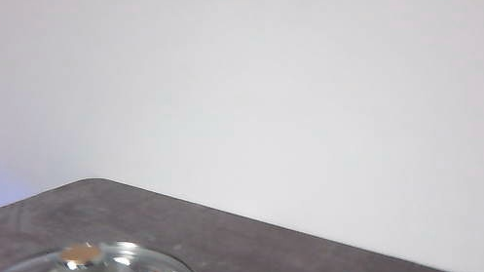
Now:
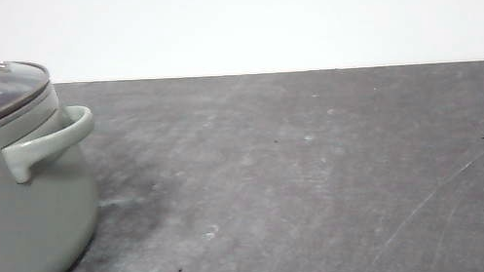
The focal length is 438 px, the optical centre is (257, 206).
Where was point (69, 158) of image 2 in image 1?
out of view
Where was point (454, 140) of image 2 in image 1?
out of view
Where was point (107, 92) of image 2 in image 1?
[218, 224]
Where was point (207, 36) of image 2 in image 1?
[311, 204]
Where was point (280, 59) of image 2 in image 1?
[367, 239]
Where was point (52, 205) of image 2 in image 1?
out of view
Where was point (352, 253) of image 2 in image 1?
out of view
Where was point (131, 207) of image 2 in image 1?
out of view
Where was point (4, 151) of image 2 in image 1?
out of view
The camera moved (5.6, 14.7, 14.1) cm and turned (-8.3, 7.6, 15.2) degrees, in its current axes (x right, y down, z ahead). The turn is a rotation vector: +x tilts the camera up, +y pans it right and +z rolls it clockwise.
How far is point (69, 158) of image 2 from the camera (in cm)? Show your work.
Same point in image 1: out of view, so can't triangulate
Depth by eye: about 32.0 cm
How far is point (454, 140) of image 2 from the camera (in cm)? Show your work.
Same point in image 1: out of view, so can't triangulate
Depth by eye: about 46.8 cm
